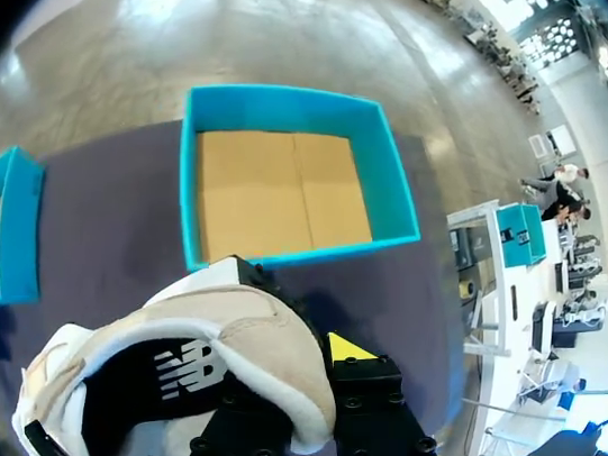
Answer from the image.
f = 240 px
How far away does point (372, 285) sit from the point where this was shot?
about 489 millimetres
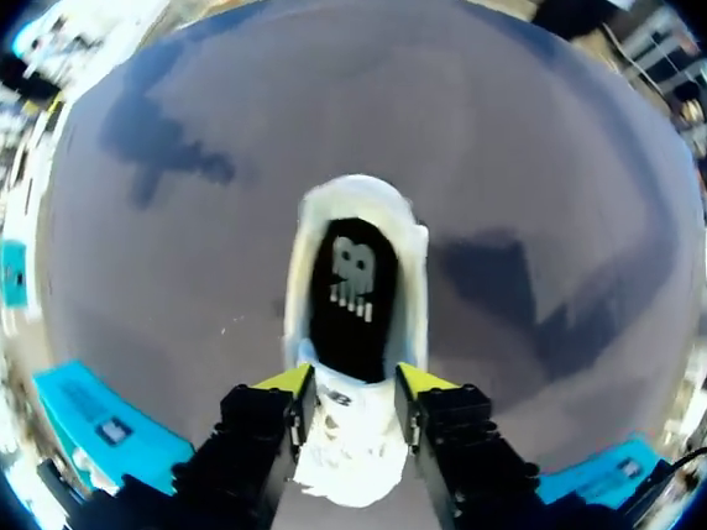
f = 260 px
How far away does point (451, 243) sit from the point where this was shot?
about 208 millimetres
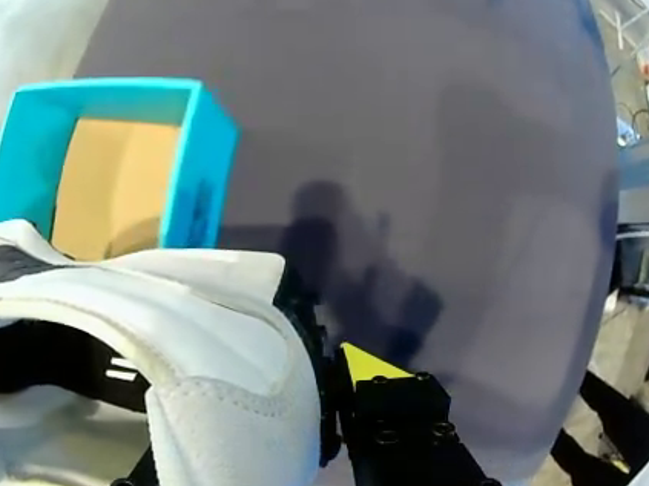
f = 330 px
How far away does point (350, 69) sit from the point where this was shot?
about 385 millimetres
